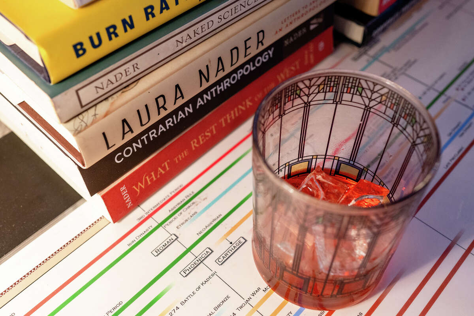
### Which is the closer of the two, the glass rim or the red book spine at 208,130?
The glass rim

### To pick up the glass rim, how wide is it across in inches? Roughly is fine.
Approx. 3 inches

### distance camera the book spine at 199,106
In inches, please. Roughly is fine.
Approx. 15 inches

